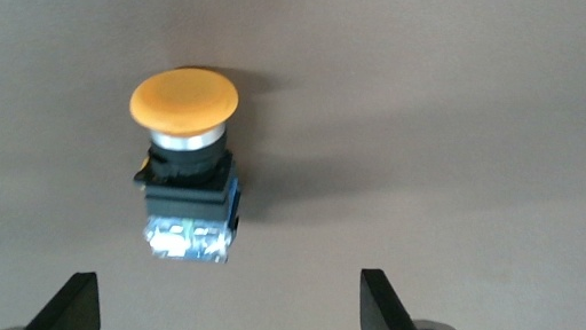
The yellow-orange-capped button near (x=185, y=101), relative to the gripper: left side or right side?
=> left
